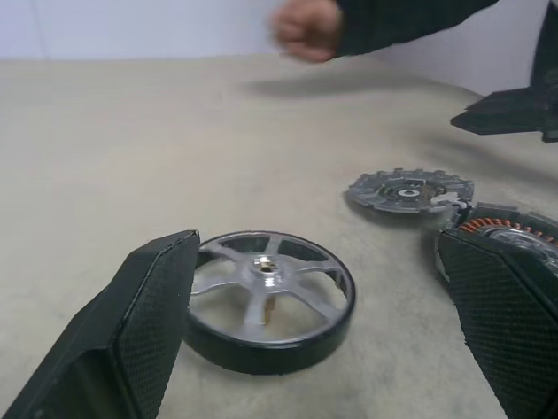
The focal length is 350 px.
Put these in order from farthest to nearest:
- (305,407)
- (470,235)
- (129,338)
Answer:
(305,407)
(470,235)
(129,338)

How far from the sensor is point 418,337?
0.550ft

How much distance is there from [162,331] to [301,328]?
10.1cm

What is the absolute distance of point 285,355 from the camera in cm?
13.8

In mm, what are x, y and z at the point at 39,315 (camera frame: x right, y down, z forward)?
(-110, 49, 158)

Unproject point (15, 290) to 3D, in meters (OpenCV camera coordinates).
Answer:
(-0.128, 0.040, 0.168)

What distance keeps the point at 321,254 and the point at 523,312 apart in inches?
4.53

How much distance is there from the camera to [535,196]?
0.995 ft

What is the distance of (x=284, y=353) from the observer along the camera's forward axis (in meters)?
0.137

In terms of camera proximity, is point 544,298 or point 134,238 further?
point 134,238

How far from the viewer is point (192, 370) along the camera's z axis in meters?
0.142

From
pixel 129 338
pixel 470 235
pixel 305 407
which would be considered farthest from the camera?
pixel 305 407

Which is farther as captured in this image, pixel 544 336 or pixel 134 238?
pixel 134 238

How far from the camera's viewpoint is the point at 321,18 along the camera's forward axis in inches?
17.42

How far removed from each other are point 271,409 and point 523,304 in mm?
101

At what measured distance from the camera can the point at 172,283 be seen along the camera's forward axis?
8.1 centimetres

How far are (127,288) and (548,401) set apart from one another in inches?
3.10

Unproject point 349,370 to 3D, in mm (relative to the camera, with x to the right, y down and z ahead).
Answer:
(30, 69, 149)

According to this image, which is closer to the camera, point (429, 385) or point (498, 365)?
point (498, 365)

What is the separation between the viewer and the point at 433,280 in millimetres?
203

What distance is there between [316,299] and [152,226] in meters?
0.119

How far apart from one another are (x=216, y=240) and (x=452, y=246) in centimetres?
11.3

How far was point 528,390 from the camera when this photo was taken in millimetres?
64
